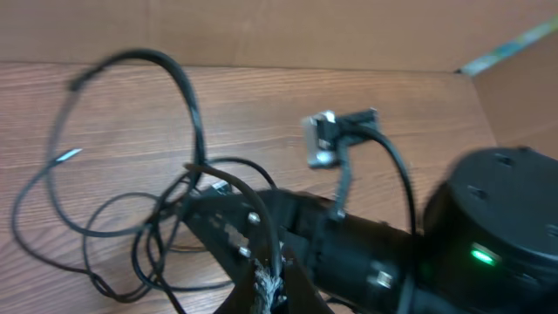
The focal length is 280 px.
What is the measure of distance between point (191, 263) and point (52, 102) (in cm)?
32.6

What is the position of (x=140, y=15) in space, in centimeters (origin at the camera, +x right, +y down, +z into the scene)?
(-19.6, -20.0, 39.5)

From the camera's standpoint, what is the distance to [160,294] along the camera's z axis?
407mm

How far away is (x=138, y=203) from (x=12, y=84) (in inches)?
10.03

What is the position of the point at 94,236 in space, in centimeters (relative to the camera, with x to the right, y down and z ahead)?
(-26.3, 11.2, 39.8)

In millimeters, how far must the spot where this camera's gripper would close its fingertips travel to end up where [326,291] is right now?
106

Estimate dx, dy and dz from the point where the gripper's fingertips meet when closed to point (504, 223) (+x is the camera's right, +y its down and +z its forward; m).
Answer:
(0.088, -0.008, 0.014)

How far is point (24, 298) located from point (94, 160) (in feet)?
0.627

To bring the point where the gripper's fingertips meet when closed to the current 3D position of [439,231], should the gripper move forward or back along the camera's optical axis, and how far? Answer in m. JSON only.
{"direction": "forward", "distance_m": 0.039}

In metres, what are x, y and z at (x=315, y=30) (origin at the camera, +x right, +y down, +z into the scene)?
(0.063, -0.230, 0.509)

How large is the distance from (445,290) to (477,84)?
0.916 metres

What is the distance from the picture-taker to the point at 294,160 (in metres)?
0.551

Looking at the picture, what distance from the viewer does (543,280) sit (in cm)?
10.7

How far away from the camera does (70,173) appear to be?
1.346ft

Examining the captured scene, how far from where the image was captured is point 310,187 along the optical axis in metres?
0.547

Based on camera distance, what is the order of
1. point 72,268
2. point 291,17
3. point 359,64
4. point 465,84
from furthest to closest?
point 465,84 > point 359,64 > point 291,17 > point 72,268

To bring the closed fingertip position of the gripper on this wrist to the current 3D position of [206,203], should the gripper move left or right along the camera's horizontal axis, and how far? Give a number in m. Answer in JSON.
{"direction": "left", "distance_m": 0.051}

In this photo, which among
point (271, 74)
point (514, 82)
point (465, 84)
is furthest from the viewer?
point (465, 84)

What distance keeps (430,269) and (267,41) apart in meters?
0.462

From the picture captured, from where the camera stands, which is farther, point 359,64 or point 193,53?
point 359,64

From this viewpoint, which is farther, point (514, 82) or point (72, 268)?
point (514, 82)

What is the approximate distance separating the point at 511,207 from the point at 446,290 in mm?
55

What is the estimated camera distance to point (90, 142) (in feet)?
1.415

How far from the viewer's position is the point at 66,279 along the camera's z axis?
0.373 metres

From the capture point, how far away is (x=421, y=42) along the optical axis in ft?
2.064

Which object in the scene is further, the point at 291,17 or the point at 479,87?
the point at 479,87

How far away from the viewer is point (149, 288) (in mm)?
403
